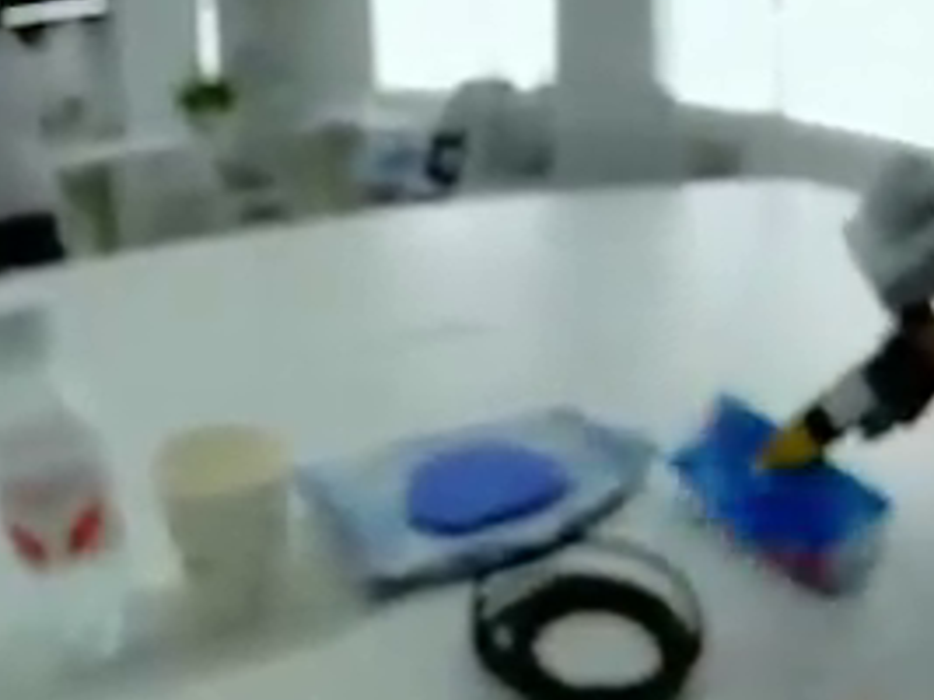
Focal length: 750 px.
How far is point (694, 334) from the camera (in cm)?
71.4
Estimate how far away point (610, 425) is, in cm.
54.0
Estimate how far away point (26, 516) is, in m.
0.293
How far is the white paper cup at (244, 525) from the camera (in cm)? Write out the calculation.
True size ≈ 5.5 cm
Edges: (169, 525), (285, 525)
Size in the image = 285 − 169 = 116 px
Distance = focal length × true size ÷ size in the image = 750 × 5.5 ÷ 116 = 35.6 cm
